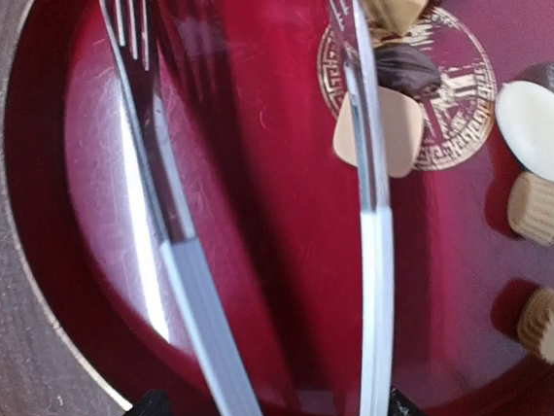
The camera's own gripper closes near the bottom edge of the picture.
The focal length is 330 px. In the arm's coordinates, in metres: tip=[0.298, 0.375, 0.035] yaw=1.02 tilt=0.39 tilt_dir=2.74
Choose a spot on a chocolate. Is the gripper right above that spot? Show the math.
Chocolate: pixel (404, 70)
Where the gripper would land: (274, 378)
Error right in the image ≈ 0.045 m
Error up in the image ≈ 0.105 m
Image right, in the arm's axes = (cos(yaw), sin(yaw)) = (cos(1.02), sin(1.02)) = (0.523, 0.852)
Image up, in the arm's axes = (-sin(yaw), cos(yaw)) = (-0.852, 0.523)
Move = error right · image right + error up · image up = 0.045 · (0.523, 0.852) + 0.105 · (-0.852, 0.523) = (-0.066, 0.093) m
Target = tip + move = (0.298, 0.375) + (-0.066, 0.093) = (0.232, 0.468) m
Distance to move = √((-0.066)² + 0.093²) = 0.114 m
Lined up (within 0.02 m)? 0.114 ≥ 0.02, so no
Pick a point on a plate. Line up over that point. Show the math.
Plate: pixel (247, 68)
Where the gripper would land: (274, 378)
Error right in the image ≈ -0.008 m
Error up in the image ≈ 0.112 m
Image right, in the arm's axes = (cos(yaw), sin(yaw)) = (cos(1.02), sin(1.02)) = (0.523, 0.852)
Image up, in the arm's axes = (-sin(yaw), cos(yaw)) = (-0.852, 0.523)
Move = error right · image right + error up · image up = -0.008 · (0.523, 0.852) + 0.112 · (-0.852, 0.523) = (-0.100, 0.052) m
Target = tip + move = (0.298, 0.375) + (-0.100, 0.052) = (0.198, 0.427) m
Distance to move = √((-0.100)² + 0.052²) = 0.113 m
Lined up before moving (within 0.02 m)? 0.113 ≥ 0.02, so no
